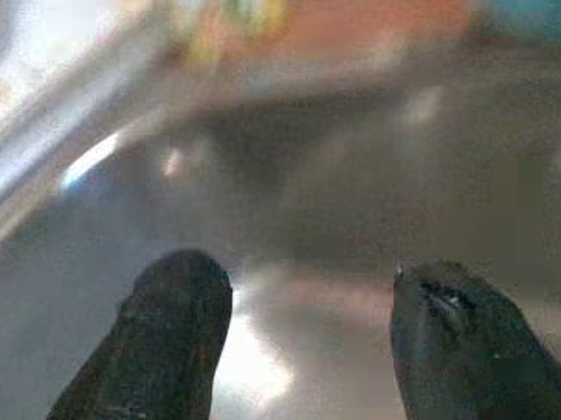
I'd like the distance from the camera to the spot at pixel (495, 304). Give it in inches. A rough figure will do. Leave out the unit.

3

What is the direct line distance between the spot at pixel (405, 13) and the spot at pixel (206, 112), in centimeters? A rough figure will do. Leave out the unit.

13

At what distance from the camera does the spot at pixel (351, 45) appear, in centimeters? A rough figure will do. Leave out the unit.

36

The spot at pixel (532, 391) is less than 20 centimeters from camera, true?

yes

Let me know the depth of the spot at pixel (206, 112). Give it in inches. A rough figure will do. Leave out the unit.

15

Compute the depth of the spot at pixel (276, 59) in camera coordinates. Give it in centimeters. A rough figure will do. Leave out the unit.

38

